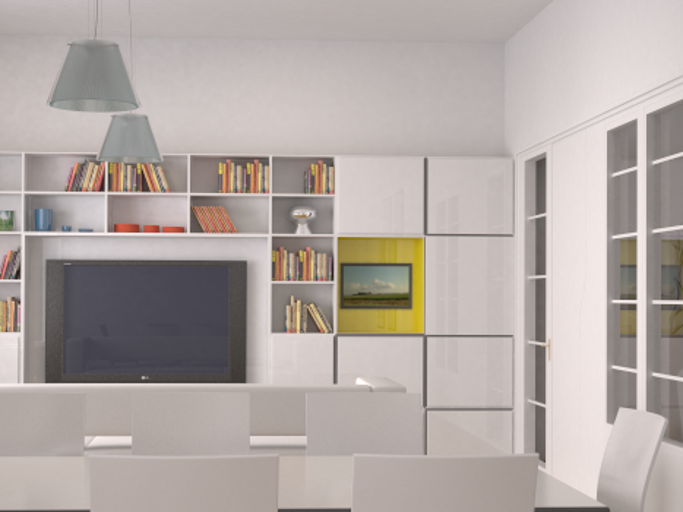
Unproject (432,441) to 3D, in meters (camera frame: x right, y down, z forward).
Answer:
(0.74, 1.52, 10.67)

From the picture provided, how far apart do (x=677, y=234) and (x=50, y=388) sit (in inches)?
136

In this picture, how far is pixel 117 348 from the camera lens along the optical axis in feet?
35.0

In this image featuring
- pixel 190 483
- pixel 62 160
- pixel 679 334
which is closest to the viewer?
pixel 190 483

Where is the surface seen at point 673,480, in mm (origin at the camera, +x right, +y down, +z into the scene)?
(1778, 1204, 6990)

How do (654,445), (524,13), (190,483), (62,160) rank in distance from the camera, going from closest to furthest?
(190,483) < (654,445) < (524,13) < (62,160)

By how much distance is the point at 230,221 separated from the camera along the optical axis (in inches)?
419

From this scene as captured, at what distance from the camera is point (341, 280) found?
1094 cm

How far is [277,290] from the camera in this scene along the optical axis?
10.9m

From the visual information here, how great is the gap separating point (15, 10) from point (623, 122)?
478cm

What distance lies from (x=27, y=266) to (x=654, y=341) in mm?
5363

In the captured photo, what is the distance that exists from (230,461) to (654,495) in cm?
464

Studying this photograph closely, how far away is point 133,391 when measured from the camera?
6.69m

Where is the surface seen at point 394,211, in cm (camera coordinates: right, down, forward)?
(43, -37, 1070)

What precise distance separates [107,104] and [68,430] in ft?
6.67

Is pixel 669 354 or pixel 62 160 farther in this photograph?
pixel 62 160

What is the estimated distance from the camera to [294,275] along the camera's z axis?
1066cm

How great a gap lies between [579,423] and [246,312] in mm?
3184

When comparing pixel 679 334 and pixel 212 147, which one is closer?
pixel 679 334

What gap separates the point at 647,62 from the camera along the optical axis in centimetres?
750

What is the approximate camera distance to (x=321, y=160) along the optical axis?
1095 cm

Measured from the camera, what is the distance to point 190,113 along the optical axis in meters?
11.0

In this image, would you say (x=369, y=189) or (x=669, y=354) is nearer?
(x=669, y=354)
